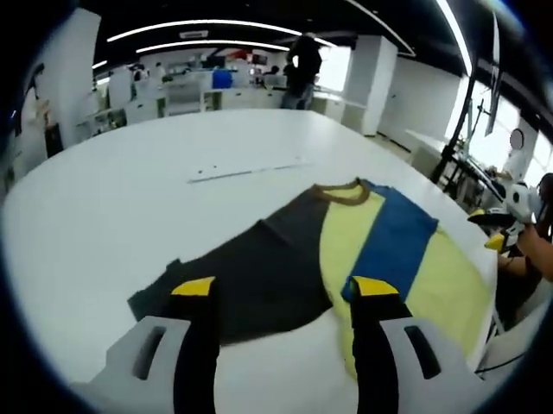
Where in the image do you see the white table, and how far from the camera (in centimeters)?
[130,190], 25.5 centimeters

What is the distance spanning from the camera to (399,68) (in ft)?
9.95

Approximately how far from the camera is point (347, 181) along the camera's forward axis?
385 millimetres

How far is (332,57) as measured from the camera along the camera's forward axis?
158.14 inches

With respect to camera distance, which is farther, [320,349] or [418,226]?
[418,226]

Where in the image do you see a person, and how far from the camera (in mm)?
(302,65), 1784 mm

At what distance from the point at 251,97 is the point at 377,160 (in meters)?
1.95

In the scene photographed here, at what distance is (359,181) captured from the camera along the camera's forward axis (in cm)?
38.0

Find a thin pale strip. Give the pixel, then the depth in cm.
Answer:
(246,171), 35.3 cm

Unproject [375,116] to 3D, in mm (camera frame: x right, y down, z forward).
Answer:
(2157, -2075, 3606)

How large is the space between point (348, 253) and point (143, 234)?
28.3 cm

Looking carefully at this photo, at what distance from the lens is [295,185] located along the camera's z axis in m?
0.34

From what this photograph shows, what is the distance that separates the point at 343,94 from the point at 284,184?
4.78 m

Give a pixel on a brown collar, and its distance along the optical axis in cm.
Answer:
(343,191), 34.2 cm

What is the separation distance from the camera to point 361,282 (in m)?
0.10

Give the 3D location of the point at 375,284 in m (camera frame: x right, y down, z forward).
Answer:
(0.053, 0.047, 0.090)

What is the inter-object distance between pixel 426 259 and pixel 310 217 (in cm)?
22.1

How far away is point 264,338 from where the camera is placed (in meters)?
0.14

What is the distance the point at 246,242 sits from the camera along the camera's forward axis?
22.1 centimetres

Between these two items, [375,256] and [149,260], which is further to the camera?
[375,256]

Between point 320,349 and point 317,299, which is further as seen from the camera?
point 317,299
